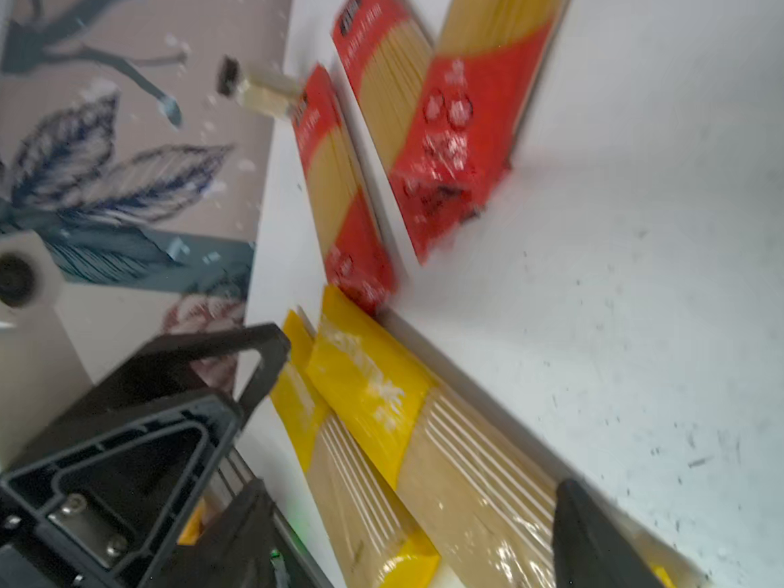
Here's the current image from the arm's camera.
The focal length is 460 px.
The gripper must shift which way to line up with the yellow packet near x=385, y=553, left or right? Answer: Left
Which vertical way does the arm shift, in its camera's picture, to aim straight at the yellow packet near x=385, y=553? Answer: Down
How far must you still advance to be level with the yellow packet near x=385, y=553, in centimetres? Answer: Approximately 12.4 centimetres
